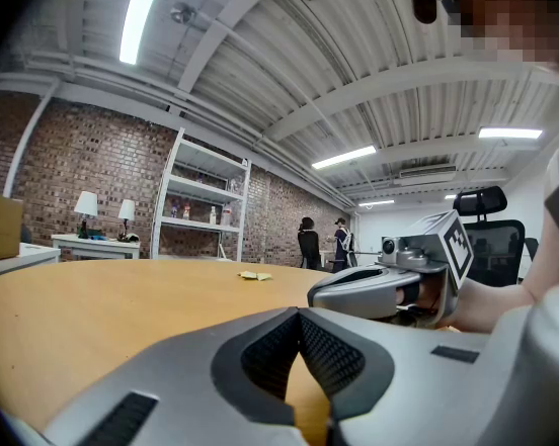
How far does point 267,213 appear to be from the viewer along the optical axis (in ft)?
9.736

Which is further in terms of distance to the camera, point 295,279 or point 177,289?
point 295,279

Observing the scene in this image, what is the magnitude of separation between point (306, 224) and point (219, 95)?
2266 millimetres

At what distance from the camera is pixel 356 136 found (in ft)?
8.080

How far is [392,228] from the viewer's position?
159.53 inches

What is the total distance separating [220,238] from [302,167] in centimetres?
221.6

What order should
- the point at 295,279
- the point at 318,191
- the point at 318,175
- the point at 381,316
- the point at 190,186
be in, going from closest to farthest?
the point at 381,316, the point at 295,279, the point at 190,186, the point at 318,175, the point at 318,191

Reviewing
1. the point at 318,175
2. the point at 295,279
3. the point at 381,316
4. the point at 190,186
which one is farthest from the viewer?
the point at 318,175

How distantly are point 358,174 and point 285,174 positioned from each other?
207.9 centimetres

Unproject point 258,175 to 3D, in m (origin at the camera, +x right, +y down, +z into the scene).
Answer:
(-0.400, -0.911, 2.866)

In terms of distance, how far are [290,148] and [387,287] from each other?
11.302ft

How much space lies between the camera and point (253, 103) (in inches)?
79.30

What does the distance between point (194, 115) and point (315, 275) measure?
2.472 meters

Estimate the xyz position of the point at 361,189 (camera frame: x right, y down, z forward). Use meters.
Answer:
(2.469, -1.049, 4.264)

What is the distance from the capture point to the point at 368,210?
463.6cm

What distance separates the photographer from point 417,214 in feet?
11.762

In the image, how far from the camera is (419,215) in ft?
11.624

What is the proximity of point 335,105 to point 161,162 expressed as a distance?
7.815 ft

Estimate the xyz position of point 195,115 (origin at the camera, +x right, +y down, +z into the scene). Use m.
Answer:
(-1.179, -1.495, 1.779)

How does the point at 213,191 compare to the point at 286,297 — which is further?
the point at 213,191

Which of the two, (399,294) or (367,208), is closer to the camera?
(399,294)

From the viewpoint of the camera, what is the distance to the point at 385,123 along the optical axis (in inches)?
78.49

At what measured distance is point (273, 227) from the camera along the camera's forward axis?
3046mm
